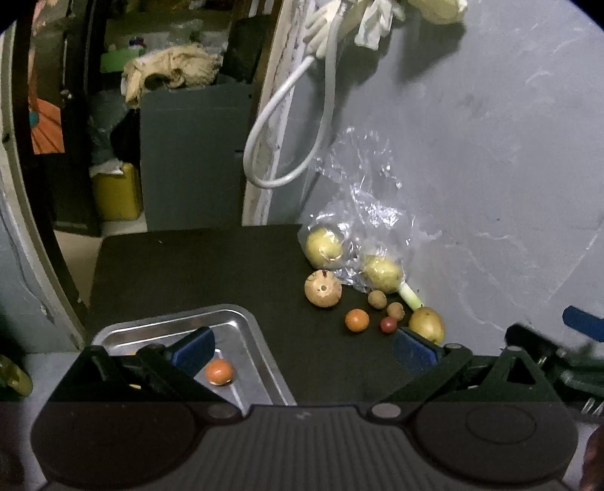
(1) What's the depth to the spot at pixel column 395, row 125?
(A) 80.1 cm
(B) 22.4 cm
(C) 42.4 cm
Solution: (C)
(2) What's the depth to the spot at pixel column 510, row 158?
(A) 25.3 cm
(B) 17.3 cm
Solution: (A)
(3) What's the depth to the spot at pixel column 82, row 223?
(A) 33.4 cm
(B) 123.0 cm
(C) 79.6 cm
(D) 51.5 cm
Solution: (B)
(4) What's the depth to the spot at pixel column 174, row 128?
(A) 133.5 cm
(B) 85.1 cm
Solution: (B)
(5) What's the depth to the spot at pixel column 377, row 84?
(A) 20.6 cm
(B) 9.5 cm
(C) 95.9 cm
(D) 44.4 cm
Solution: (D)
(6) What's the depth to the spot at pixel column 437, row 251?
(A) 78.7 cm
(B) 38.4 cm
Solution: (B)
